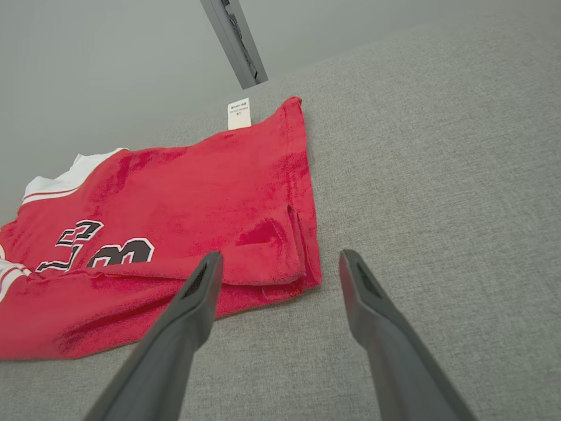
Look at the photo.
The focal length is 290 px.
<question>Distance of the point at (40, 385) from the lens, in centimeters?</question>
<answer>19.9</answer>
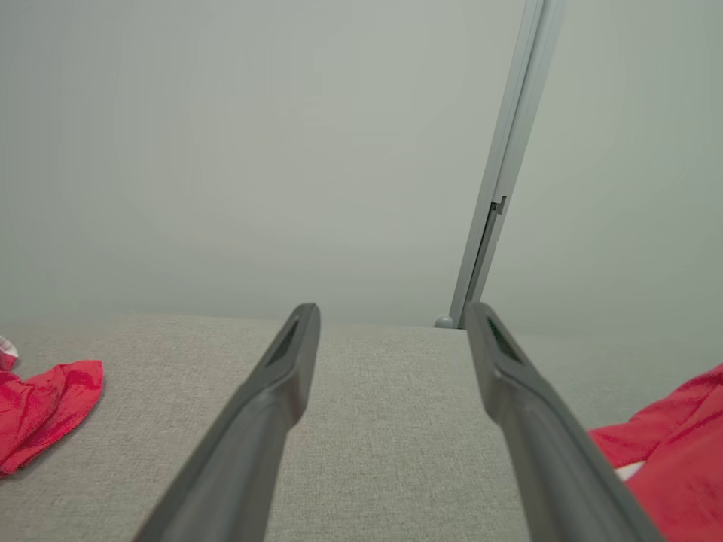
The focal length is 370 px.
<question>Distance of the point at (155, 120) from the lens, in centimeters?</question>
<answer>58.9</answer>
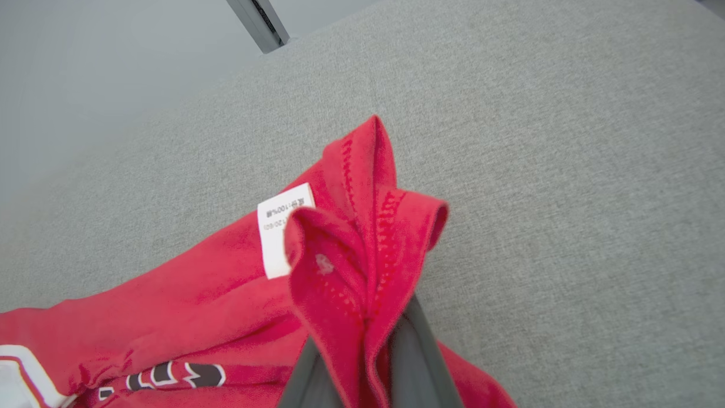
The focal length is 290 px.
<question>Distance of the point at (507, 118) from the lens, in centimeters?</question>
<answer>18.1</answer>
